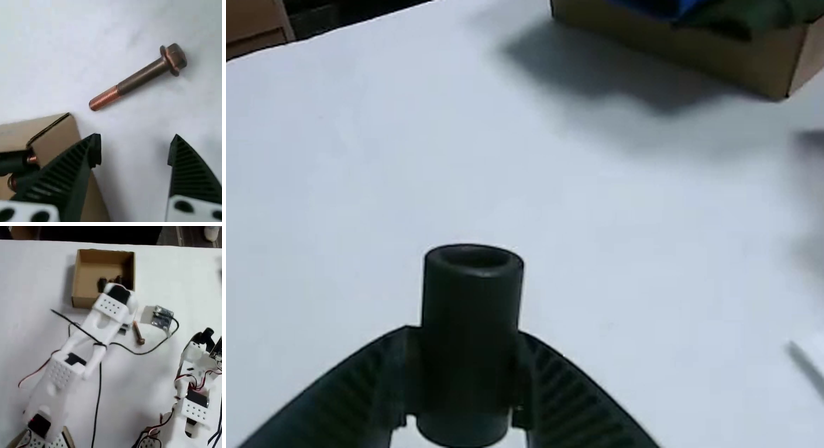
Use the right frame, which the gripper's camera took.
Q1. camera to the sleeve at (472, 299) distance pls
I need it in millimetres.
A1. 123 mm

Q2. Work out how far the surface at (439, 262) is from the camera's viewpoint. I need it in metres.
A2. 0.125 m

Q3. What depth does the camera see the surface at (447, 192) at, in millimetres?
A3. 294 mm

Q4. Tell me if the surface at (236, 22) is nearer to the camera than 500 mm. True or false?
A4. false

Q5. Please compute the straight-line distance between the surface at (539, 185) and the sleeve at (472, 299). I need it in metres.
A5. 0.174 m

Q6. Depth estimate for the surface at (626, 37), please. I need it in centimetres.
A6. 36.8 cm

